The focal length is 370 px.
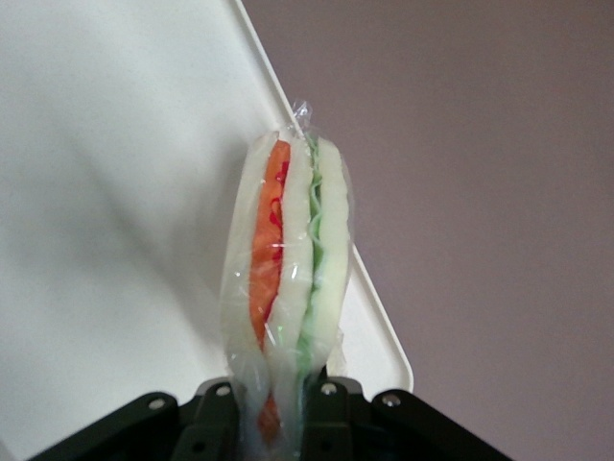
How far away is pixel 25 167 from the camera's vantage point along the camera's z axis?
0.214 meters

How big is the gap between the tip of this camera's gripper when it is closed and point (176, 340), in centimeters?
12.0

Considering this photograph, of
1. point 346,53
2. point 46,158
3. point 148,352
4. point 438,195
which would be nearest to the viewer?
point 46,158

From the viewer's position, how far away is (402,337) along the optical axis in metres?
0.291

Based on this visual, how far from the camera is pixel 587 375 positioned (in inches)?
13.55

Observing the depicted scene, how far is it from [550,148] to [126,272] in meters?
0.344

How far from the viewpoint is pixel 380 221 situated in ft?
0.911

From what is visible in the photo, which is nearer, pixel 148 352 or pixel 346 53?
pixel 148 352

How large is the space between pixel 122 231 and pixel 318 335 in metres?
0.161

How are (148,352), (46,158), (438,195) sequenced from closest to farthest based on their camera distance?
(46,158), (148,352), (438,195)

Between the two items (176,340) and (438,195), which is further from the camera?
(438,195)

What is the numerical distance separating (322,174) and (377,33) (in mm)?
165

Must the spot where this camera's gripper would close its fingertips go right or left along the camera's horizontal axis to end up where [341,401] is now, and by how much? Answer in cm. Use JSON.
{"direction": "right", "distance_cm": 1.8}

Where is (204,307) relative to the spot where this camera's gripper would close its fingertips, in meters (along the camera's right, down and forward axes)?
(-0.061, -0.002, 0.091)

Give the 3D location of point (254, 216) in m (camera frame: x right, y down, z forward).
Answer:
(-0.022, -0.006, 0.146)

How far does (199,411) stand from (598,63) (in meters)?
0.403

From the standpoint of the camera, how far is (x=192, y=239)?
24.1cm

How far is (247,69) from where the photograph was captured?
0.242 meters

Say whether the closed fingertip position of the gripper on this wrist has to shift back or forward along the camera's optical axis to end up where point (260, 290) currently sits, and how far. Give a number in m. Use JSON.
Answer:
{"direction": "back", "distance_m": 0.025}

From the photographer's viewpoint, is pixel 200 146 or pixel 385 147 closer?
pixel 200 146

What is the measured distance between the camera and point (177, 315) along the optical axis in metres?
0.242

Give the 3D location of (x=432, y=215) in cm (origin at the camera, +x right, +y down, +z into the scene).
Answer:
(9.4, -1.2, 28.8)

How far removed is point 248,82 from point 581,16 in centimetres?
28.9

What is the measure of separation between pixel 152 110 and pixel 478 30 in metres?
0.250

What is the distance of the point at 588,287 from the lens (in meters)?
0.336

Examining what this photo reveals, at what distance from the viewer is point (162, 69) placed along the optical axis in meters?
0.229

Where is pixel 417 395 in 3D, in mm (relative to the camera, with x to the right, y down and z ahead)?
(87, 134, 299)
